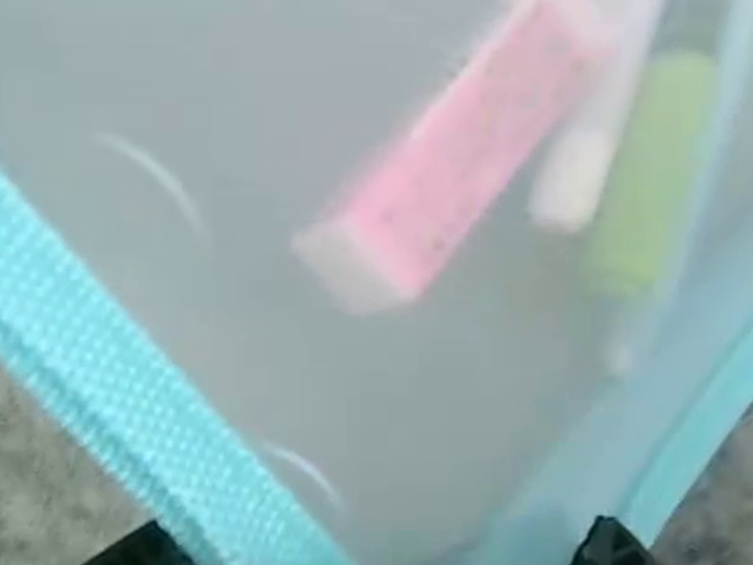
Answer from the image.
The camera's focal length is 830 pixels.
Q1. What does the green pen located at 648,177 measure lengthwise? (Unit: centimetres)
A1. around 5.0 centimeters

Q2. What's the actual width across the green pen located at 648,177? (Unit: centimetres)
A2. around 1.7 centimeters

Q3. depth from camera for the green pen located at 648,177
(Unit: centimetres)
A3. around 16.9 centimeters

